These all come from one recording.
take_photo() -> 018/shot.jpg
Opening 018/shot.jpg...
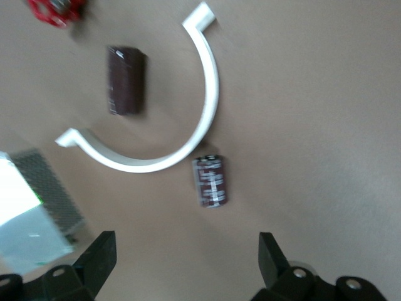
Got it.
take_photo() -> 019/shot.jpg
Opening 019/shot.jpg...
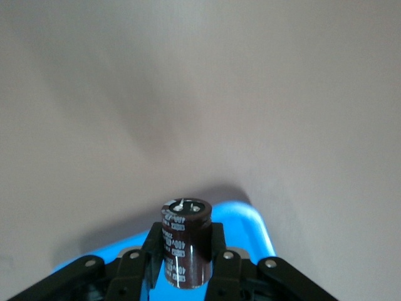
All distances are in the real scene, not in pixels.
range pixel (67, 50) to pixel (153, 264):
23.8 centimetres
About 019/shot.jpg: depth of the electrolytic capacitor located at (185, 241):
13.1 centimetres
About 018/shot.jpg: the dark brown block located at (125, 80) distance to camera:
22.2 centimetres
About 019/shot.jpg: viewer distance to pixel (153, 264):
12.6 centimetres
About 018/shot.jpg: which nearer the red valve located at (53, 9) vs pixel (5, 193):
the red valve located at (53, 9)
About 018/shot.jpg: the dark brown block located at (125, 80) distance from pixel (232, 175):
13.9 centimetres
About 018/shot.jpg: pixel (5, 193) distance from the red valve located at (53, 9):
19.5 centimetres
